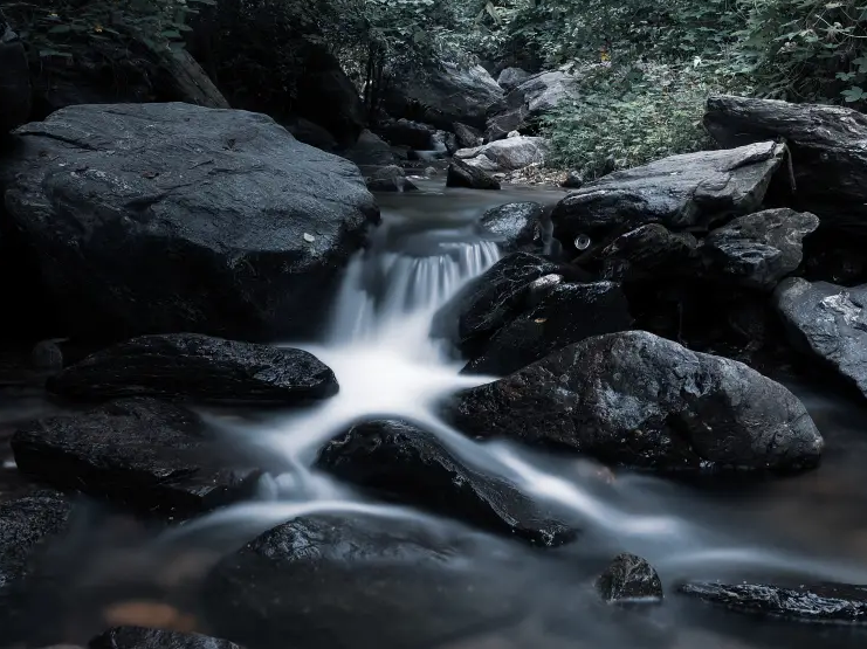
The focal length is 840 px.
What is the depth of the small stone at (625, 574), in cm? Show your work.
Edge pixels: (595, 582), (661, 582)
Real span: about 27.3 cm
Span in pixels = 661 - 595 = 66 px
Distance from the camera = focal length * real span / span in pixels = 840 * 27.3 / 66 = 347.5 cm
